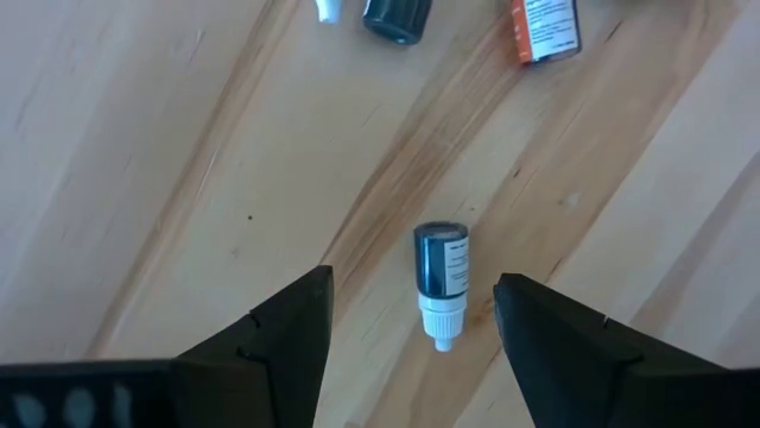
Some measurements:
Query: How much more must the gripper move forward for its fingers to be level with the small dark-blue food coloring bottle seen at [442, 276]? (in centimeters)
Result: 2.1 centimeters ahead.
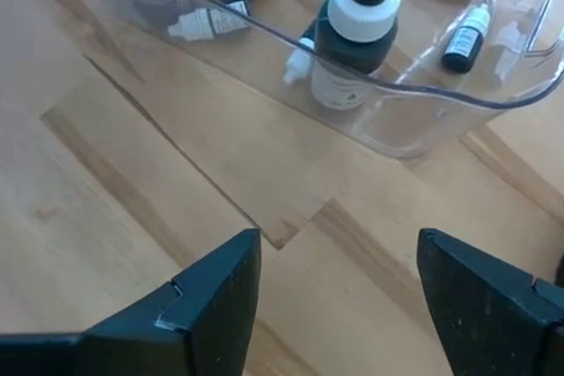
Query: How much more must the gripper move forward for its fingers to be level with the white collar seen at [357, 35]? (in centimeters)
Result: 7.9 centimeters ahead.
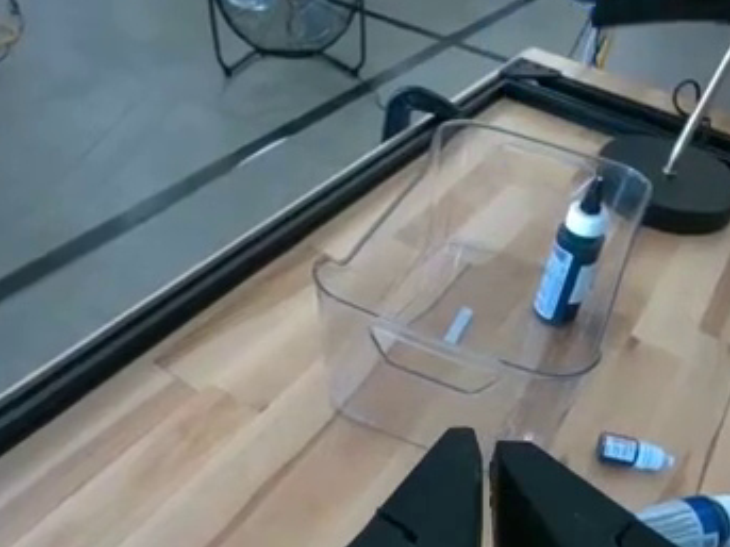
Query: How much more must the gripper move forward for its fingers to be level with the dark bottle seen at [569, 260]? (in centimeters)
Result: 39.4 centimeters ahead.
